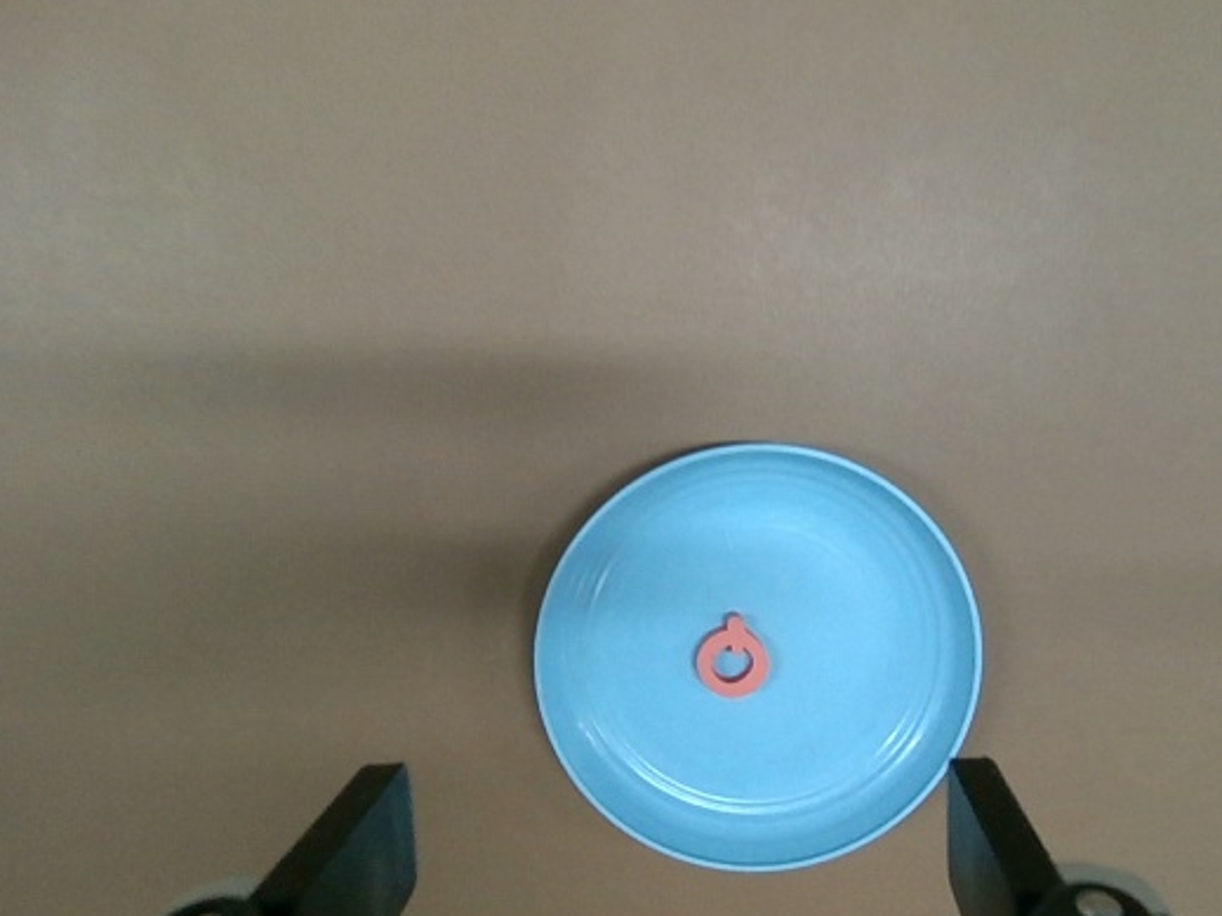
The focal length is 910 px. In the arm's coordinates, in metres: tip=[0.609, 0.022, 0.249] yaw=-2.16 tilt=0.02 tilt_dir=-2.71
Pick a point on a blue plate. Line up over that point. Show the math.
Blue plate: pixel (771, 754)
Going straight down, the gripper lands at: (701, 507)
Gap right in the picture ≈ 0.030 m
Gap up in the picture ≈ -0.118 m
Picture right, in the arm's axes = (cos(yaw), sin(yaw)) = (cos(-2.16), sin(-2.16)) = (-0.556, -0.831)
Picture up, in the arm's axes = (-sin(yaw), cos(yaw)) = (0.831, -0.556)
Move = gap right * picture right + gap up * picture up = 0.030 * (-0.556, -0.831) + (-0.118) * (0.831, -0.556) = (-0.115, 0.041) m
Target = tip + move = (0.609, 0.022) + (-0.115, 0.041) = (0.494, 0.063) m
Distance to move = sqrt((-0.115)^2 + 0.041^2) = 0.122 m
Lined up before moving (within 0.02 m)? 0.122 >= 0.02, so no
